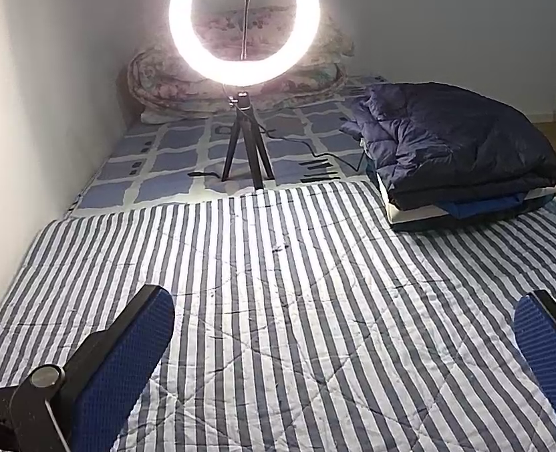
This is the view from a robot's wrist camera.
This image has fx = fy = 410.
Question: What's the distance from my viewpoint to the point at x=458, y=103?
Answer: Approximately 64.8 cm.

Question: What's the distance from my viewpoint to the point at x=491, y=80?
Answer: Approximately 189.1 cm.

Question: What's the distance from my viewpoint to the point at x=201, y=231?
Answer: Approximately 66.4 cm.

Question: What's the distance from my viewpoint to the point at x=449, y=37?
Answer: Approximately 176.1 cm.

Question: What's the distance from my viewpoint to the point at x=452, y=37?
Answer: Approximately 176.2 cm.

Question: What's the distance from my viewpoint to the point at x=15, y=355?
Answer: Approximately 43.8 cm.

